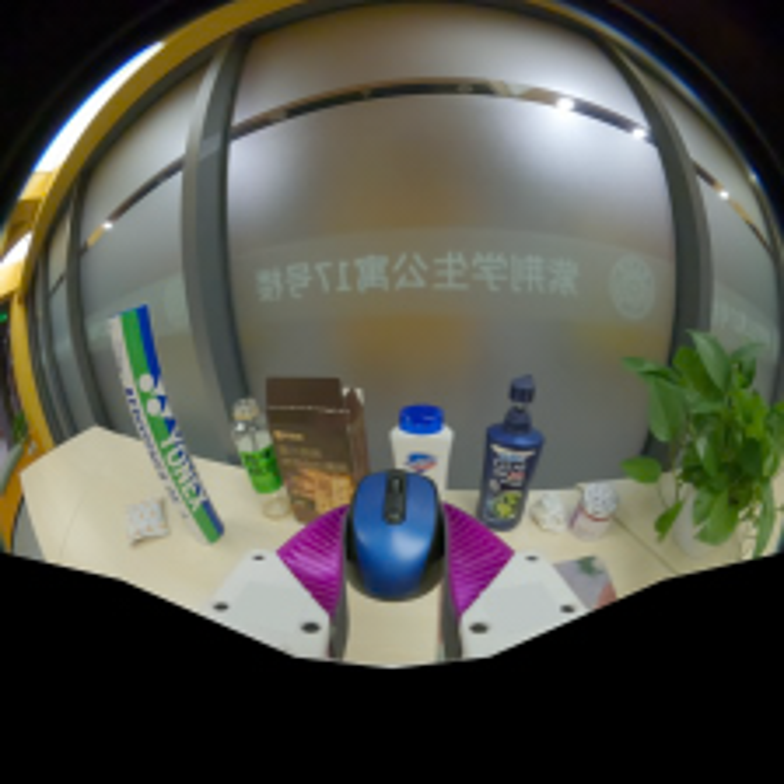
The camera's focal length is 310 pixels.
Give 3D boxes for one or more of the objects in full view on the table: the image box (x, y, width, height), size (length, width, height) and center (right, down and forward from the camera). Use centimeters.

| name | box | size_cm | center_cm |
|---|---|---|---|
| small white jar | [570, 483, 46, 56] | [6.9, 6.0, 6.8] | [31.3, 19.4, 37.6] |
| white crumpled object | [532, 494, 35, 38] | [5.5, 5.1, 3.5] | [25.4, 19.7, 41.7] |

